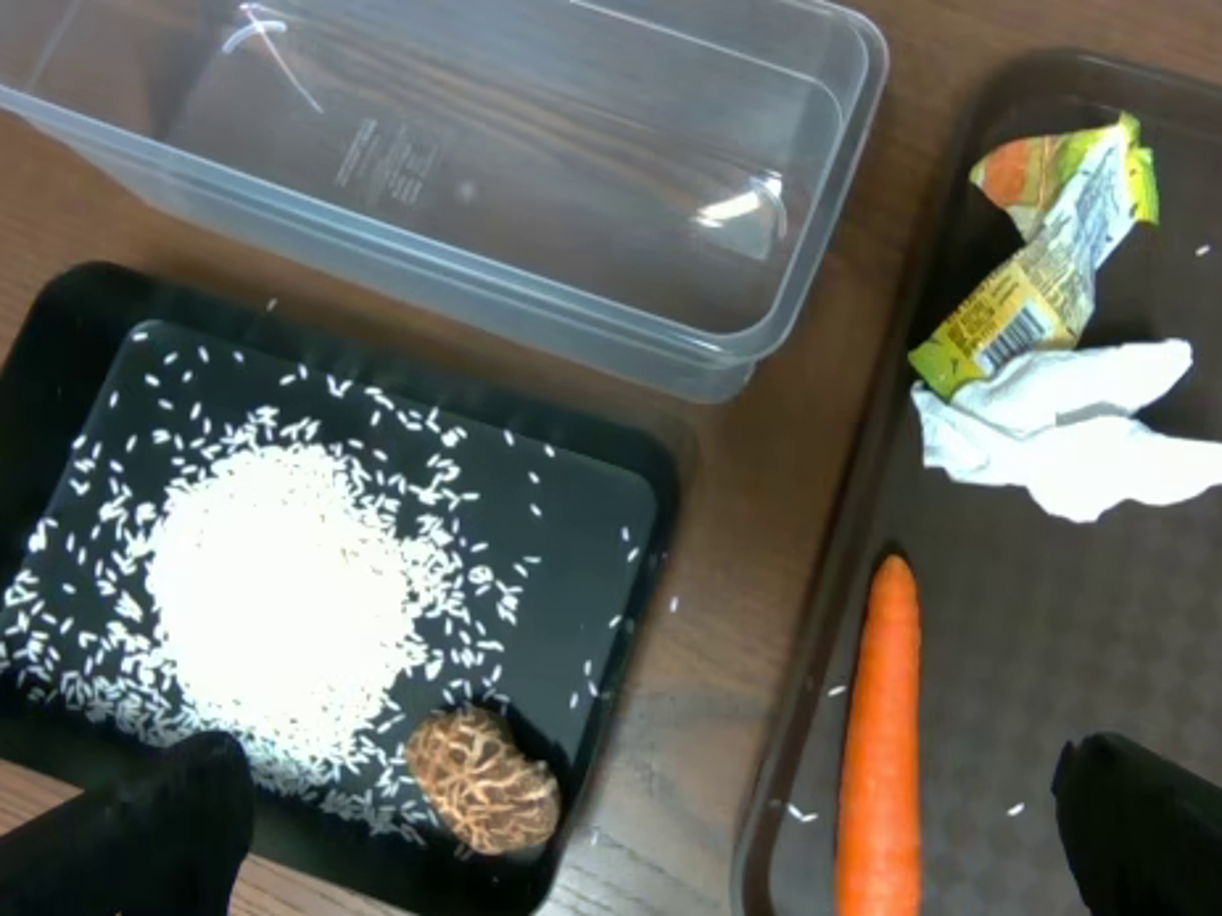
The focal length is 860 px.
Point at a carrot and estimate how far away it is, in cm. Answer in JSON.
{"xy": [880, 861], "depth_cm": 30.0}
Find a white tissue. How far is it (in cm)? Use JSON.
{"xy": [1033, 431], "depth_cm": 32.6}
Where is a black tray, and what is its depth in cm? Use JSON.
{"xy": [1220, 624], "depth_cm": 33.6}
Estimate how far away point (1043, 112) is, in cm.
38.1
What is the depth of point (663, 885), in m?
0.326
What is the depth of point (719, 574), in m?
0.349
